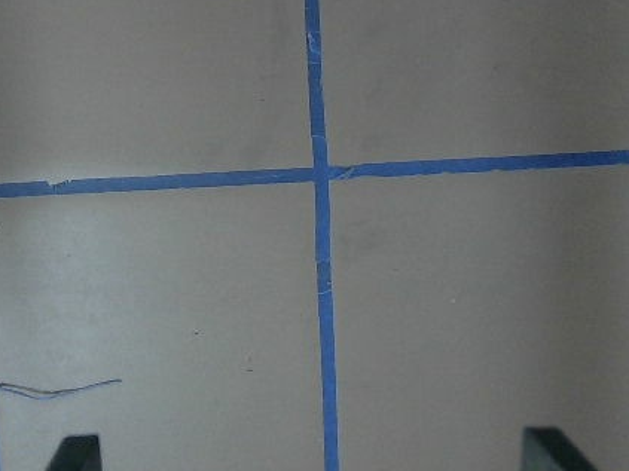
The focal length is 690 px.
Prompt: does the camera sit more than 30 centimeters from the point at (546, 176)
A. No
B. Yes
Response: B. Yes

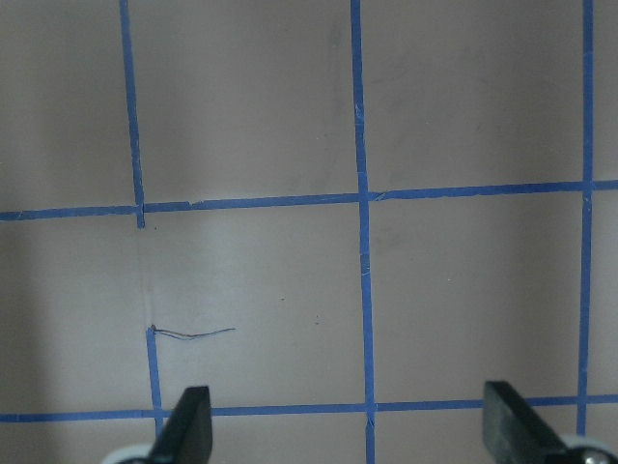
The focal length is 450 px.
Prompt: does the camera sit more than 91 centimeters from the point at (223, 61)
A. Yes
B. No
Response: B. No

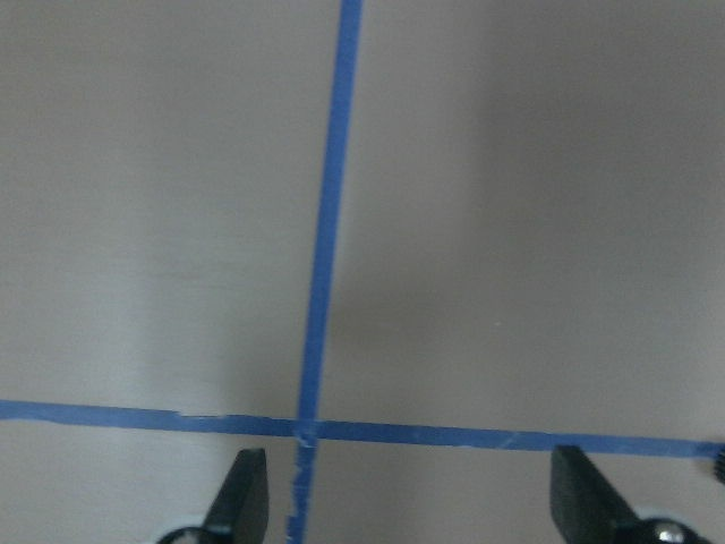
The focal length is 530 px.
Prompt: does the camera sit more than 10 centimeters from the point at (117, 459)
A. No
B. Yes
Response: B. Yes

